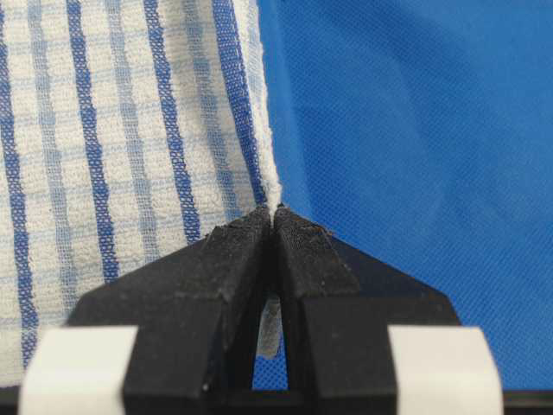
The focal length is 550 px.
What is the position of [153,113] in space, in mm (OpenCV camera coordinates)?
(-38, -30, 184)

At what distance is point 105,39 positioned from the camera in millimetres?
186

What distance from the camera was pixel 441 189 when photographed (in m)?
0.187

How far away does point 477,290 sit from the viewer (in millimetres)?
182

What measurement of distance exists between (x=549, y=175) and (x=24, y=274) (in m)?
0.182

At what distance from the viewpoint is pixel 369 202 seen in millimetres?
183

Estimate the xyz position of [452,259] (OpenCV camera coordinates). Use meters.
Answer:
(0.062, 0.019, 0.183)

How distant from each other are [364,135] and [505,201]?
0.054 meters

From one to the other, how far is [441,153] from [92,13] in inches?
5.07

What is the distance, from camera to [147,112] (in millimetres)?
184

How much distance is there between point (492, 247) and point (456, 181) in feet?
0.084

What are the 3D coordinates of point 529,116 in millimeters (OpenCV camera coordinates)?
(93, -31, 193)

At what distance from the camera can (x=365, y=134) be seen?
0.186 metres

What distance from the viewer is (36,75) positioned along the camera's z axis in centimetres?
18.5

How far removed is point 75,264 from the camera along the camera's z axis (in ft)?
0.587

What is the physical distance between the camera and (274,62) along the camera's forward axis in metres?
0.187

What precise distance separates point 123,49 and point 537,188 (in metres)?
0.151

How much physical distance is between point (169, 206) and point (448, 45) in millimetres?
113
